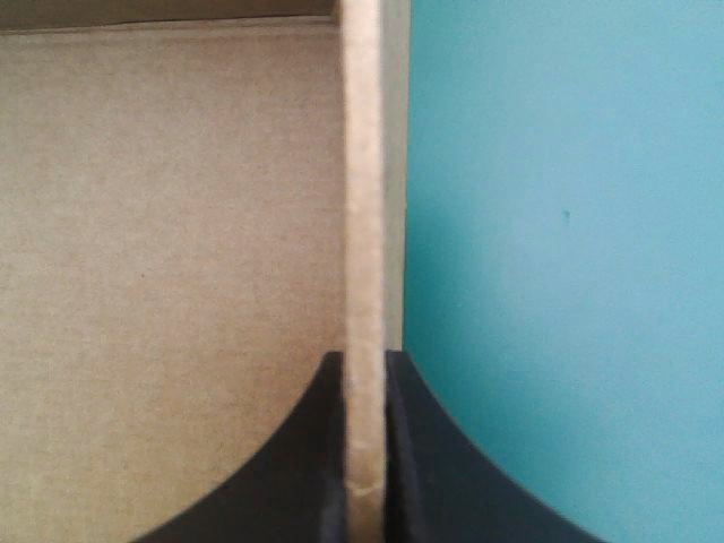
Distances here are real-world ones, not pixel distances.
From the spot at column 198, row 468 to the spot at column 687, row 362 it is 7.9 in.
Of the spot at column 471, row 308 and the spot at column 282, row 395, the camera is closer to the spot at column 282, row 395.
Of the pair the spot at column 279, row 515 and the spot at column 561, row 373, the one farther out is the spot at column 561, row 373.
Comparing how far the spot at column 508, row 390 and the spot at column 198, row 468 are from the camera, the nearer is the spot at column 198, row 468.
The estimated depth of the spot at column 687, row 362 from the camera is 9.4 in.
